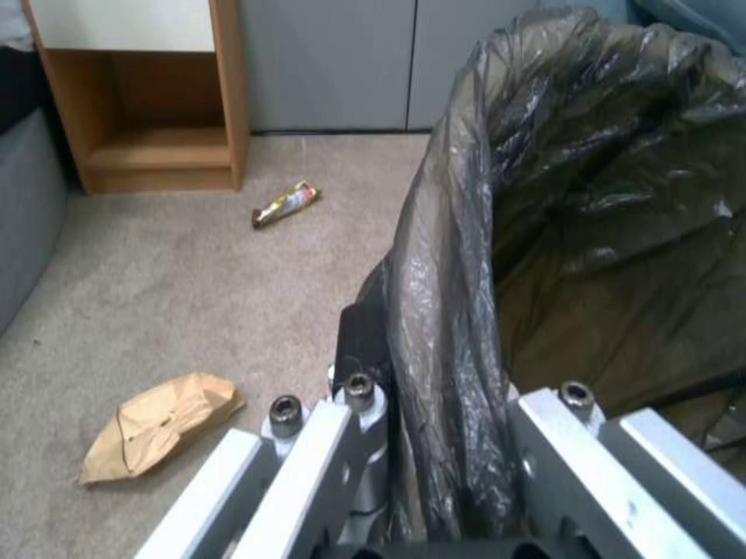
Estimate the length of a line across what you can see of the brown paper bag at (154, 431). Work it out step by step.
True span ~ 8.5 cm
Endpoints: (133, 398), (168, 453)
Apparent span = sqrt((168 - 133)**2 + (453 - 398)**2) = 65 px
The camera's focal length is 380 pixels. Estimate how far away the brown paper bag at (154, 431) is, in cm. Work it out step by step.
Distance = focal length * true span / apparent span = 380 * 8.5 / 65 = 49.7 cm
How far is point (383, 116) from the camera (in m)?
1.282
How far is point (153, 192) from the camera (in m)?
0.971
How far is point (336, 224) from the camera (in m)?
0.939
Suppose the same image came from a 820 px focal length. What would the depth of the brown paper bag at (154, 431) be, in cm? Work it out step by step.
Distance = focal length * true span / apparent span = 820 * 8.5 / 65 = 107.2 cm
